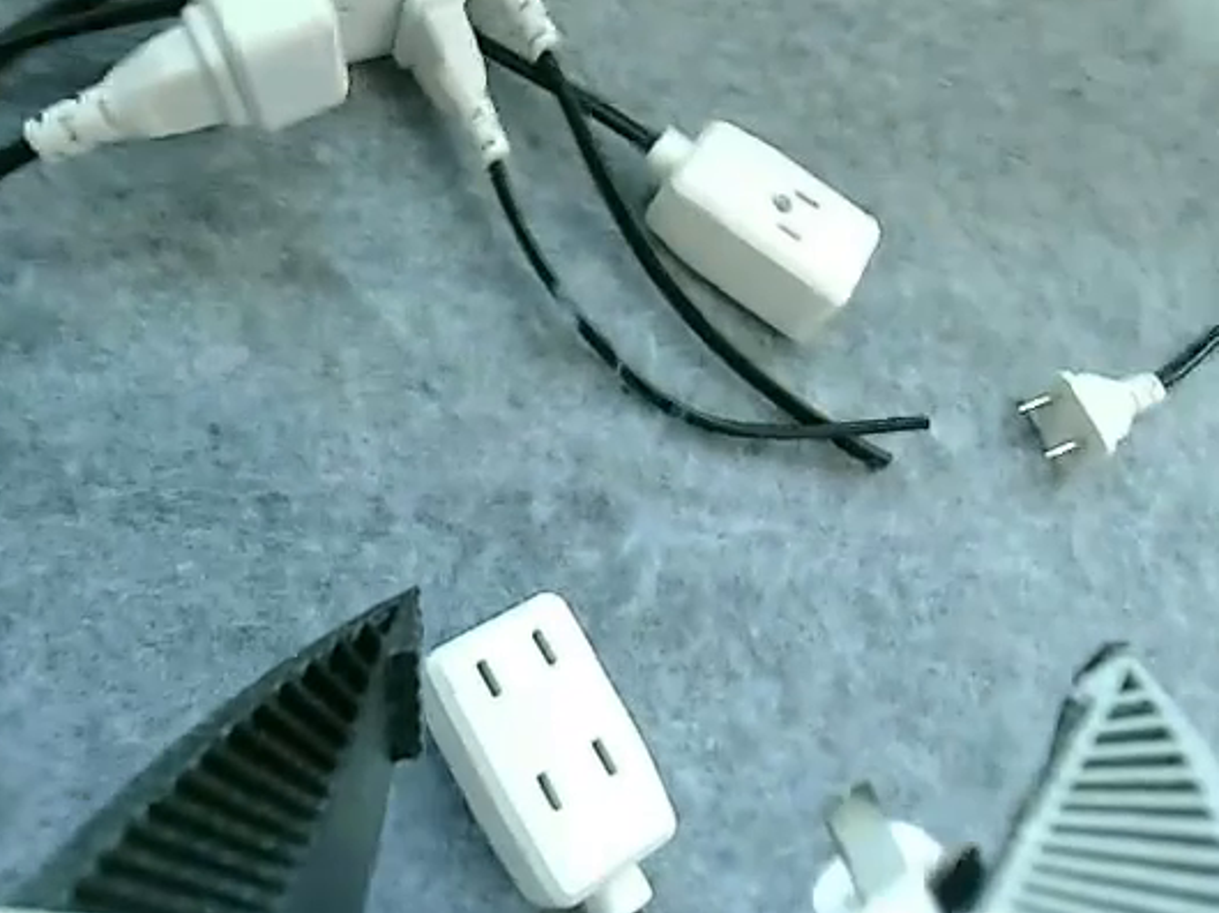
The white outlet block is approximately 3 cm in width.
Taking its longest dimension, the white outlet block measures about 6 cm.
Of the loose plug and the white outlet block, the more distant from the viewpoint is the loose plug.
